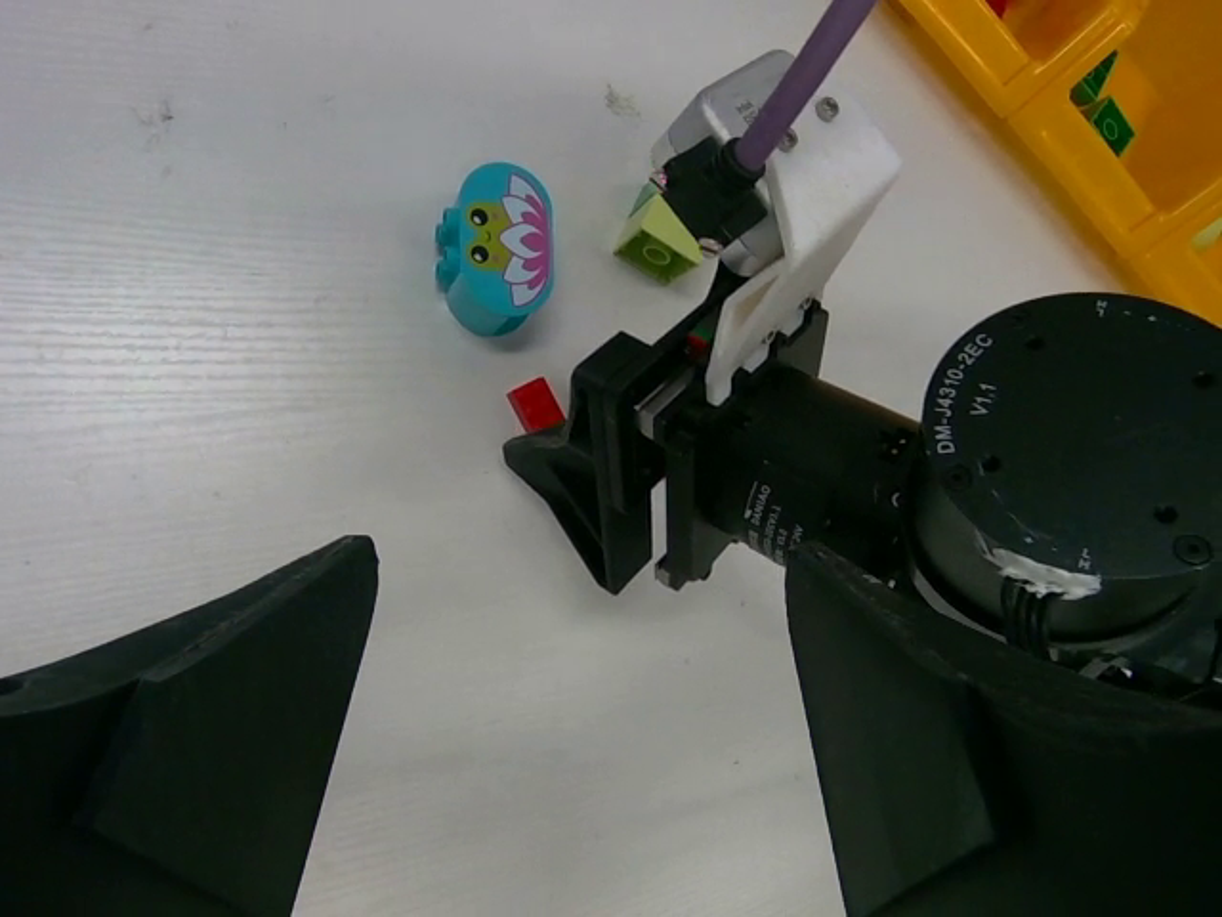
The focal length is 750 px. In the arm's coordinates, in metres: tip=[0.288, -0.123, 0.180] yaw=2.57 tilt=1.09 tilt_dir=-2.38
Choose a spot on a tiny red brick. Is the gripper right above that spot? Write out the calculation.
Tiny red brick: at (537, 405)
Spot straight below the gripper: (423, 569)
Gap right in the image ~ 0.042 m
Gap up in the image ~ 0.069 m
Image right, in the arm's axes = (cos(yaw), sin(yaw)) = (cos(2.57), sin(2.57)) = (-0.841, 0.541)
Image up, in the arm's axes = (-sin(yaw), cos(yaw)) = (-0.541, -0.841)
Move = gap right * image right + gap up * image up = 0.042 * (-0.841, 0.541) + 0.069 * (-0.541, -0.841) = (-0.073, -0.035) m
New position = tip + move = (0.288, -0.123) + (-0.073, -0.035) = (0.215, -0.158) m
Distance to move = sqrt((-0.073)**2 + (-0.035)**2) = 0.081 m
Lined up (within 0.02 m)? 0.081 >= 0.02, so no
